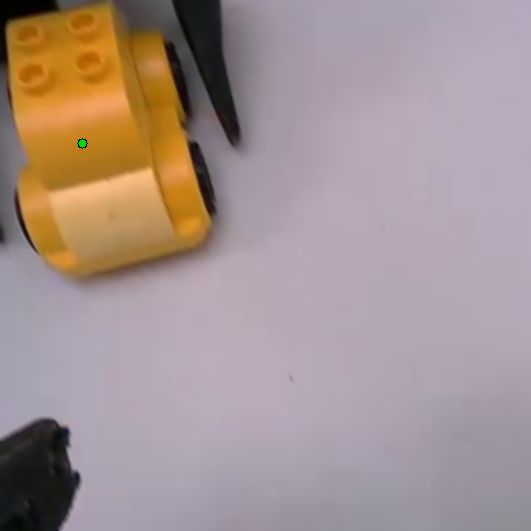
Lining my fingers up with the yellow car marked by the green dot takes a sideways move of 7.5 centimeters to the left.
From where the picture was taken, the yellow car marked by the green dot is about 16.2 centimeters away.
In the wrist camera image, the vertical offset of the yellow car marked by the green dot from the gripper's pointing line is 2.8 centimeters up.
